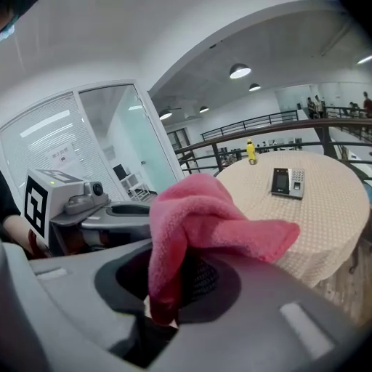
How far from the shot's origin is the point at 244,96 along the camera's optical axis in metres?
4.955

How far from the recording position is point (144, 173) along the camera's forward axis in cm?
283.2

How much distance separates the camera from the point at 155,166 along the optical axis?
7.501 ft

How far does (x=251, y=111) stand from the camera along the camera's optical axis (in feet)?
17.340

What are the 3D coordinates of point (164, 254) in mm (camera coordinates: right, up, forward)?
(-14, -47, 67)

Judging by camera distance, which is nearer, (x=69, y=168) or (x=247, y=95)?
(x=69, y=168)

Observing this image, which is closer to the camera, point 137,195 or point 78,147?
point 78,147

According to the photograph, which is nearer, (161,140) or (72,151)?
(72,151)

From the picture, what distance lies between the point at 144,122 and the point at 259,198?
2030 millimetres

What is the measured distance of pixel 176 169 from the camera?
2.049m

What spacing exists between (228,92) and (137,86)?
5822 mm

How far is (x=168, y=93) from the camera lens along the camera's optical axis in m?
4.187

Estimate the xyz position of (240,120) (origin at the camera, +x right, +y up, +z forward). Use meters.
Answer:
(3.424, 3.952, 5.955)

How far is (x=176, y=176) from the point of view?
6.763 feet

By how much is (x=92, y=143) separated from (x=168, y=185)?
1.624 meters

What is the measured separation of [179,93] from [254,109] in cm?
428.2

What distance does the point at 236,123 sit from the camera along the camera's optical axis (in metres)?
6.095
